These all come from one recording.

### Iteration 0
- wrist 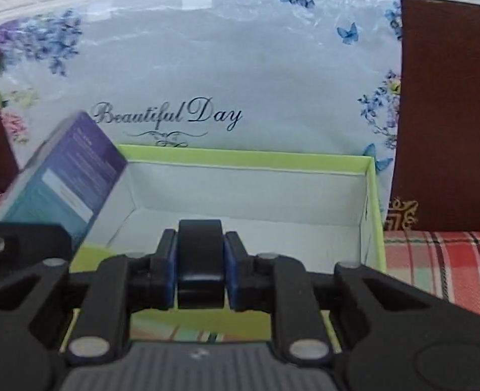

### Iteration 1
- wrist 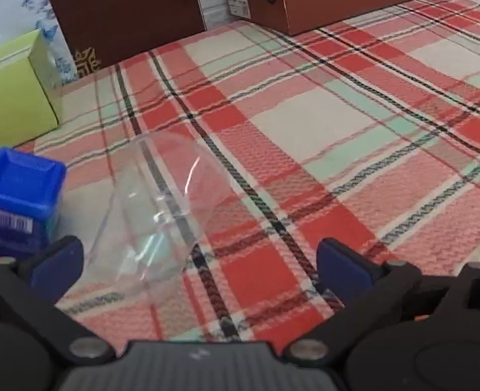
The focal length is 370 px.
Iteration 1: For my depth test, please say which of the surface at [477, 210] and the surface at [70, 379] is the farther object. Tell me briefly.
The surface at [477, 210], I'd say.
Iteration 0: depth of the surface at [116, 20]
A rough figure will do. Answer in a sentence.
It's roughly 33 centimeters from the lens.
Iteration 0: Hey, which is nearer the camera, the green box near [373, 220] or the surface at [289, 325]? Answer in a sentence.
The surface at [289, 325] is closer to the camera.
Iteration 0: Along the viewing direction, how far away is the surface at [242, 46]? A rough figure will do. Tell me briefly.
Around 32 centimeters.
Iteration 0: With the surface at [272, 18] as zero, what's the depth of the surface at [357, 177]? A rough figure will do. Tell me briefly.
Around 5 centimeters deeper.
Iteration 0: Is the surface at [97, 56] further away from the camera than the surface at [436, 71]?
yes
